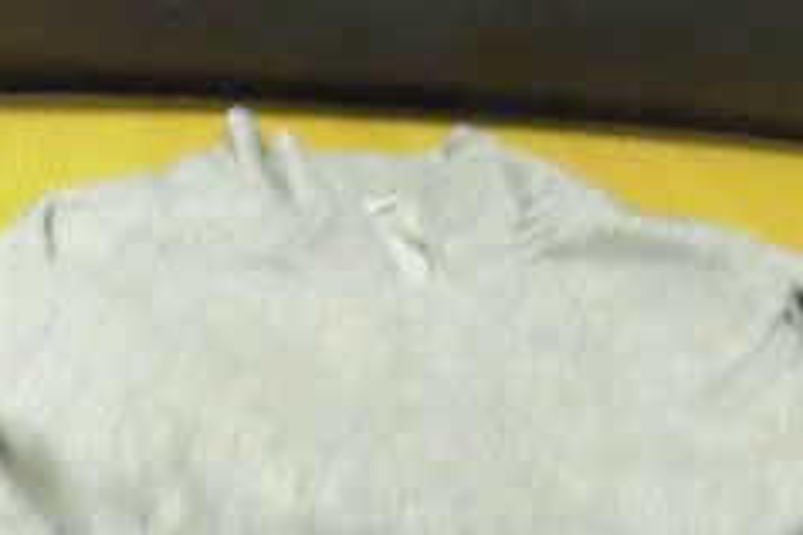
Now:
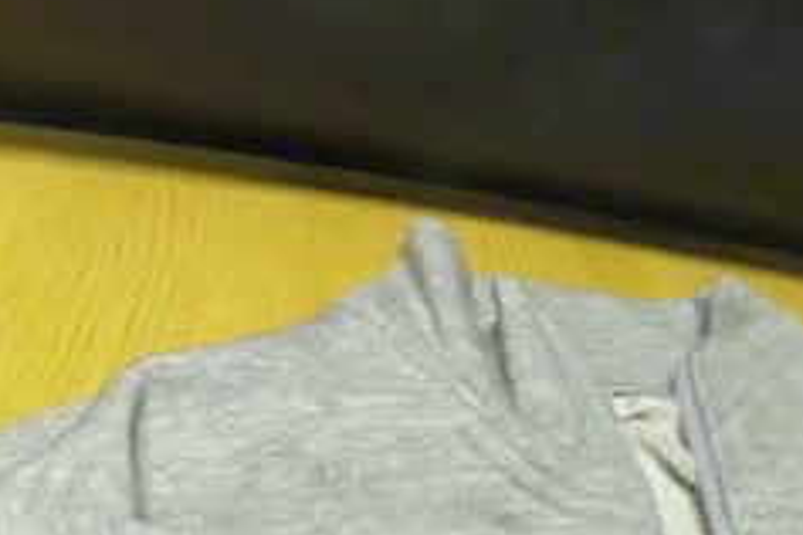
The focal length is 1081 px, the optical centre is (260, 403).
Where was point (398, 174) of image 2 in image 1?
[221, 96]
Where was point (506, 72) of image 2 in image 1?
[283, 13]
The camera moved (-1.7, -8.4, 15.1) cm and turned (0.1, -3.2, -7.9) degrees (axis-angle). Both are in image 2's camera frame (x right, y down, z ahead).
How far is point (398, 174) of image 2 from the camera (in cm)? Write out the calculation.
In image 1: (221, 96)
Lens distortion: too large to triangulate
Depth ≈ 40.0 cm
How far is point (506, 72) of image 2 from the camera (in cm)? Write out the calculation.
In image 1: (283, 13)
Lens distortion: too large to triangulate
Depth ≈ 36.5 cm
